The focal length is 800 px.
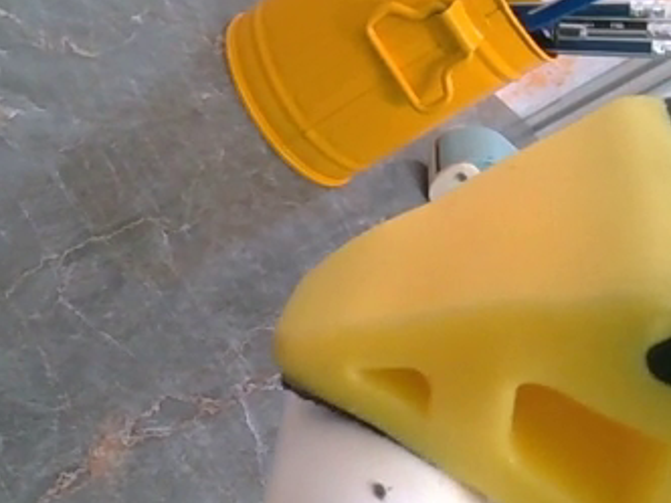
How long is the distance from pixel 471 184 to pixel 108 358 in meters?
0.176

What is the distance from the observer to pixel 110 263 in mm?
243

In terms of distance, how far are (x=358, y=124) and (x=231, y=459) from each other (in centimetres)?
15.7

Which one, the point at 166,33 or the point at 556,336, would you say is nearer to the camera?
the point at 556,336

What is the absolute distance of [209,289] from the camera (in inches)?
10.84

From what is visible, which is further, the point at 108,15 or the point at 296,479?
the point at 108,15

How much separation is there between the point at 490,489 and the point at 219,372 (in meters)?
0.207

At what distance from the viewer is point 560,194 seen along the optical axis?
0.062m

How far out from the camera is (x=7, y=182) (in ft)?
0.736

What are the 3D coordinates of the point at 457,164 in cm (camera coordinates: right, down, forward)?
(7.0, -4.9, 45.9)

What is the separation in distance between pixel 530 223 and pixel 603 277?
11mm

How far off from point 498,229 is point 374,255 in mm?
12

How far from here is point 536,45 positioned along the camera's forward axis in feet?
1.089

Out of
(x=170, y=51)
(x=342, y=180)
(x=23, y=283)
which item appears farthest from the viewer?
(x=342, y=180)

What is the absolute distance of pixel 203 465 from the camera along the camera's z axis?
0.236 m

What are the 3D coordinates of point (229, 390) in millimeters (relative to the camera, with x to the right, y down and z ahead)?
(-35, 46, 261)

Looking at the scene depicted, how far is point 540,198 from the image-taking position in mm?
62

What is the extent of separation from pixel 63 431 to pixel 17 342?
0.026 metres

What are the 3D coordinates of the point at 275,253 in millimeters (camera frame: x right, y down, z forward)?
(-24, 1, 319)

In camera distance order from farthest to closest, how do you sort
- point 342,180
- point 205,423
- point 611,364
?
point 342,180
point 205,423
point 611,364

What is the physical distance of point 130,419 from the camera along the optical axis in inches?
8.73

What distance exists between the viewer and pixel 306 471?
6.7 cm

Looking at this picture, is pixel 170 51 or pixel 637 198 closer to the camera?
pixel 637 198
